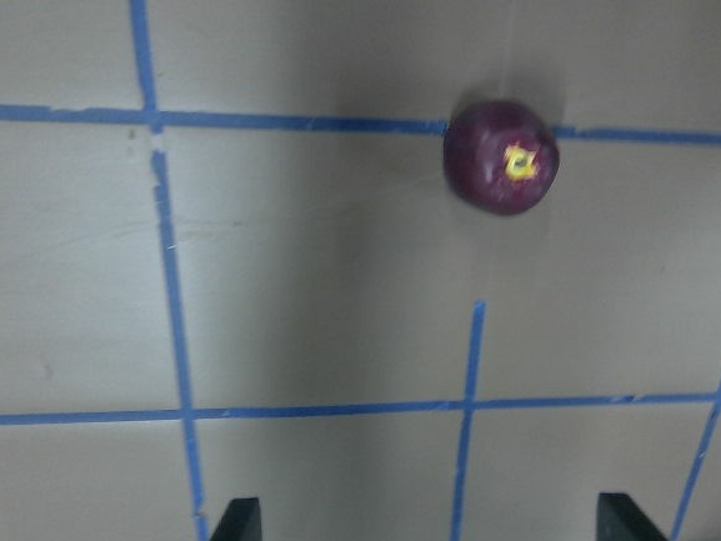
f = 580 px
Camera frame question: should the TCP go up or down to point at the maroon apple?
Up.

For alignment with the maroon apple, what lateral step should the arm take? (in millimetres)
58 mm right.

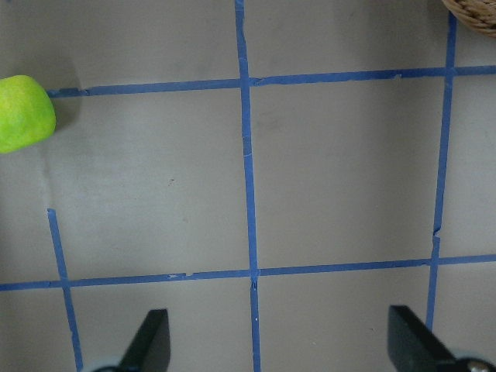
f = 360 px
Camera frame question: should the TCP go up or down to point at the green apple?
Up.

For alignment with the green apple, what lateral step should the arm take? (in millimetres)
232 mm left.

